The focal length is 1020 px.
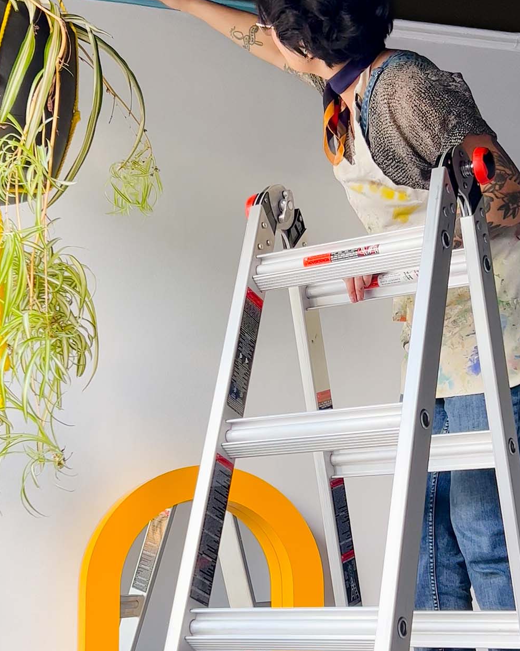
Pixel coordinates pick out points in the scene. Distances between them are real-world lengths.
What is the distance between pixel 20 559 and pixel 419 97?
3.87 feet

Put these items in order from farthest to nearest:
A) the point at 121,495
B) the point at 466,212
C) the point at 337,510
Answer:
the point at 121,495, the point at 337,510, the point at 466,212

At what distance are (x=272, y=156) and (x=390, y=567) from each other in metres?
1.44

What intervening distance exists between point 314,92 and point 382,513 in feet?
3.40

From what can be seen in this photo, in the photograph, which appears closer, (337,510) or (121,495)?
(337,510)

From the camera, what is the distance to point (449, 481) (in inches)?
73.3

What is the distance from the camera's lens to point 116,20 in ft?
7.81

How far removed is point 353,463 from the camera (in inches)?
71.5

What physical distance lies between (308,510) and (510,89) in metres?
1.25

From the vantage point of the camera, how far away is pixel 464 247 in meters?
1.55

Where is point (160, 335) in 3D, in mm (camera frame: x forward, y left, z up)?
(2276, 220, -23)

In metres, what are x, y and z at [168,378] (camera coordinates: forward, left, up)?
(2.26, 0.20, -0.12)

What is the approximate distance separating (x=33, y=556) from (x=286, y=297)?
0.80 meters

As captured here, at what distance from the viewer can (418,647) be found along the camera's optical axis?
1649mm

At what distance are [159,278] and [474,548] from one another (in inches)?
37.8

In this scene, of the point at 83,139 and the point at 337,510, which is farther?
the point at 83,139

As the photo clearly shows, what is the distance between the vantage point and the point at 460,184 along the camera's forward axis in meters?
1.50

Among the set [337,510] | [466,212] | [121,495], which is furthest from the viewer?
[121,495]

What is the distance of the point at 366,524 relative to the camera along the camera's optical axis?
232 cm

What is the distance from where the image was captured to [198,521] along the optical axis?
4.73 feet

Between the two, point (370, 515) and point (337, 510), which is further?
point (370, 515)

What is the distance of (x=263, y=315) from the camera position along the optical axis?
2417mm

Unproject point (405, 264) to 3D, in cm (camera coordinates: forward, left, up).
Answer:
(155, -22, 9)
